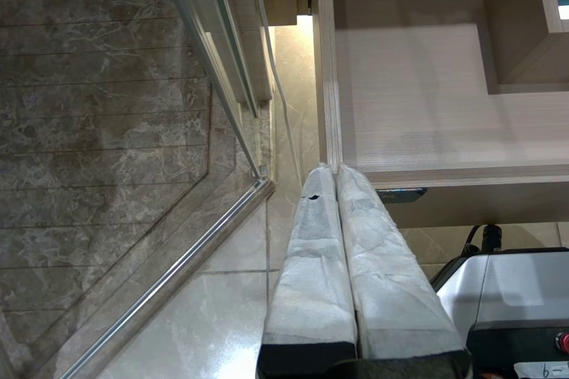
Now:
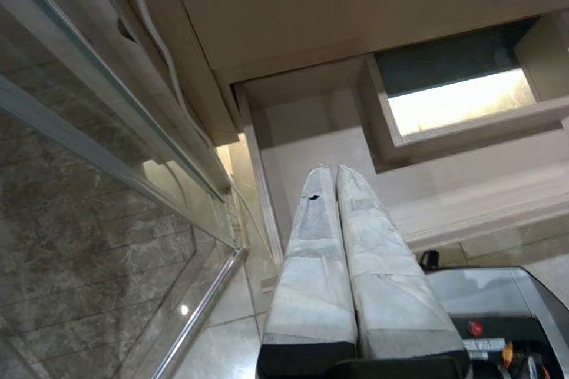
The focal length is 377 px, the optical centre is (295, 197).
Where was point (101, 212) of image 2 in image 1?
[100, 103]
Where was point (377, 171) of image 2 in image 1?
[491, 92]
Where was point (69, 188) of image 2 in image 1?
[68, 67]
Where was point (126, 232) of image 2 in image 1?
[125, 132]
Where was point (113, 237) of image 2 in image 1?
[108, 136]
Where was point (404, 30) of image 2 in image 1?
out of view
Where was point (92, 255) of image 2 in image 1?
[78, 152]
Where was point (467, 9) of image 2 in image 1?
out of view
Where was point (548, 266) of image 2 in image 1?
out of view
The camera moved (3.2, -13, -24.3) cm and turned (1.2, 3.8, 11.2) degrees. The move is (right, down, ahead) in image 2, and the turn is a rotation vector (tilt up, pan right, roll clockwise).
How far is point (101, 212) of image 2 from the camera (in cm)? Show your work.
Same point in image 1: (100, 103)
Lens distortion: small
Without the rotation = (100, 103) rotated by (-1.2, -3.8, -11.2) degrees = (54, 151)
Parallax in y = 151 - 212 = -61 px
Pixels from centre = 151 - 197 = -46 px
Depth = (focal length · move down - pixels from centre · move ahead) / parallax = (377 · (-13) - (-46) · (-24.3)) / (-61) = (-4901 - 1117.8) / (-61) = -6018.8 / (-61) = 98.7 cm
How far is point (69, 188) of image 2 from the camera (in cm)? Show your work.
Same point in image 1: (68, 67)
Lens distortion: small
Without the rotation = (68, 67) rotated by (-1.2, -3.8, -11.2) degrees = (13, 121)
Parallax in y = 121 - 188 = -67 px
Pixels from centre = 121 - 197 = -76 px
Depth = (focal length · move down - pixels from centre · move ahead) / parallax = (377 · (-13) - (-76) · (-24.3)) / (-67) = (-4901 - 1846.8) / (-67) = -6747.8 / (-67) = 100.7 cm
